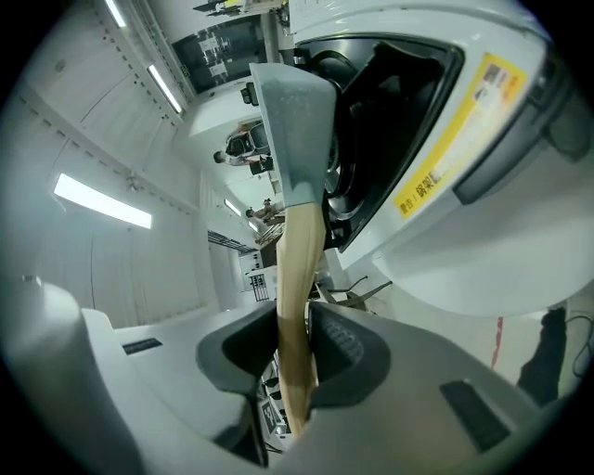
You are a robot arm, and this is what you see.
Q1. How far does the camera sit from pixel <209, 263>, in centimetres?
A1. around 254.2 cm

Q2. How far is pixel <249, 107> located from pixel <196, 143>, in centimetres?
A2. around 131.5 cm

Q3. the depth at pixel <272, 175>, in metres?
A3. around 3.568 m

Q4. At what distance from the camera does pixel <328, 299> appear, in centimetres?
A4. around 111.9 cm

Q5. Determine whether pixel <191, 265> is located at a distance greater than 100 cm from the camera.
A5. yep

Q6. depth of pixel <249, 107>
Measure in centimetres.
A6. around 216.1 cm

